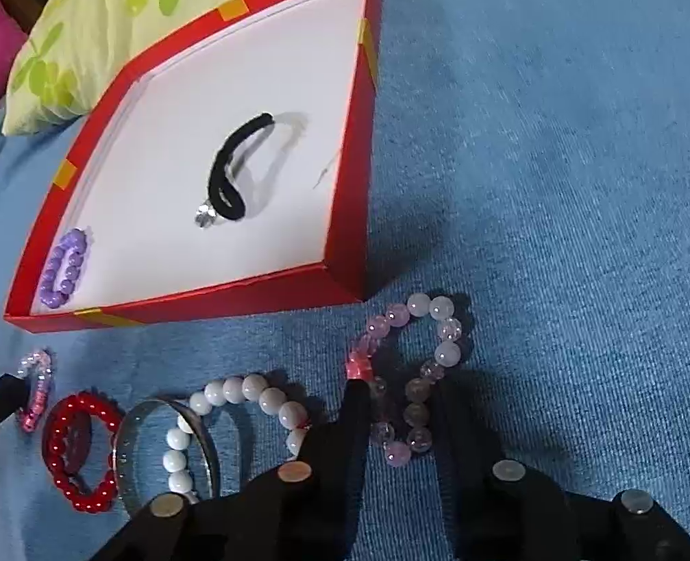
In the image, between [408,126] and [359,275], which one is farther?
[408,126]

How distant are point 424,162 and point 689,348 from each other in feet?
0.403

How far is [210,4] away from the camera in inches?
12.37

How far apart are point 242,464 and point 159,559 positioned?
9.0 cm

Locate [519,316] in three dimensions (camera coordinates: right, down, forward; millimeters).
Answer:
(54, 11, 124)

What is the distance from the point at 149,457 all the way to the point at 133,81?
0.357 m

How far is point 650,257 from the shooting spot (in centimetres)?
11.3

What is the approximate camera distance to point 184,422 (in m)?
0.151

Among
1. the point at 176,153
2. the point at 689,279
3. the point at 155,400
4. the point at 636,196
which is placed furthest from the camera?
the point at 176,153

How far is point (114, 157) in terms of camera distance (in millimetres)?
289

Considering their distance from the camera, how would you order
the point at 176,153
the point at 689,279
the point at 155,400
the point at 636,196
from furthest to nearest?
the point at 176,153, the point at 155,400, the point at 636,196, the point at 689,279

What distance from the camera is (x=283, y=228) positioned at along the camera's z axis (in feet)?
0.571

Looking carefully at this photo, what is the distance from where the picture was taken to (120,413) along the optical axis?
0.173m

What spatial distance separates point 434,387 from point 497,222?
0.065 m

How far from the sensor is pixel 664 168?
0.123 m

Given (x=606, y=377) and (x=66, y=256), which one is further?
(x=66, y=256)

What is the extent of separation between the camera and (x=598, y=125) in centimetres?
14.3

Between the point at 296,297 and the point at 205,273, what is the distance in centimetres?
5.9

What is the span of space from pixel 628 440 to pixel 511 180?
0.101 meters

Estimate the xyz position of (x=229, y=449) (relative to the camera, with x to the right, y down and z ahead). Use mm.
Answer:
(-44, 62, 144)

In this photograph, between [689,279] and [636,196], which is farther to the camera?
[636,196]

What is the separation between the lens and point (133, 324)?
0.617 ft

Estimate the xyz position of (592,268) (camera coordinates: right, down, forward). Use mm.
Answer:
(81, -4, 121)
